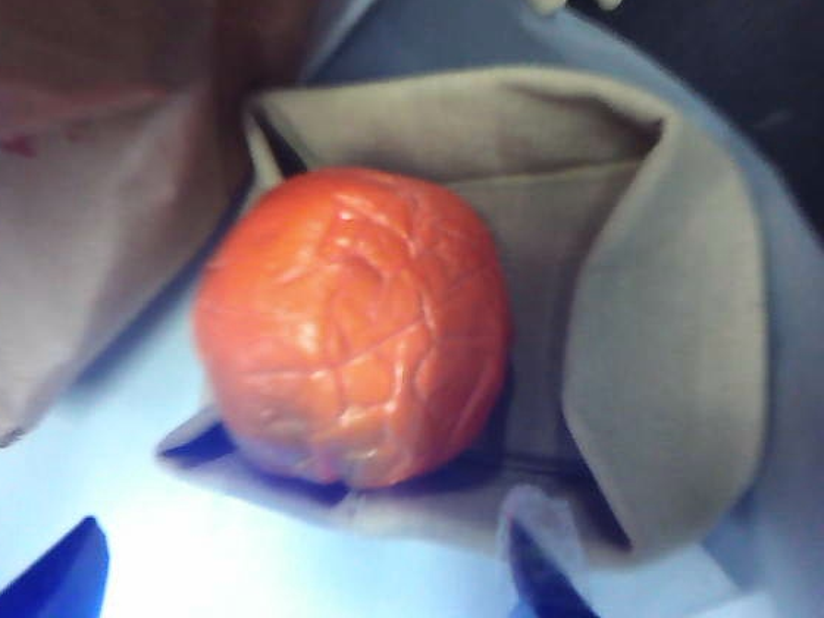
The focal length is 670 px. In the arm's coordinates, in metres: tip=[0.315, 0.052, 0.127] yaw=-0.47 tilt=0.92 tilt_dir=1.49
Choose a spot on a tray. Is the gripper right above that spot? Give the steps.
Tray: at (677, 310)
Spot straight below the gripper: (445, 500)
Offset right in the image ≈ 0.049 m
Offset up in the image ≈ 0.042 m
Image right, in the arm's axes = (cos(yaw), sin(yaw)) = (cos(-0.47), sin(-0.47)) = (0.892, -0.453)
Image up, in the arm's axes = (-sin(yaw), cos(yaw)) = (0.453, 0.892)
Move = offset right · image right + offset up · image up = 0.049 · (0.892, -0.453) + 0.042 · (0.453, 0.892) = (0.063, 0.015) m
Goal = tip + move = (0.315, 0.052) + (0.063, 0.015) = (0.378, 0.067) m
Distance to move = √(0.063² + 0.015²) = 0.065 m
Lined up (within 0.02 m)? 0.065 ≥ 0.02, so no
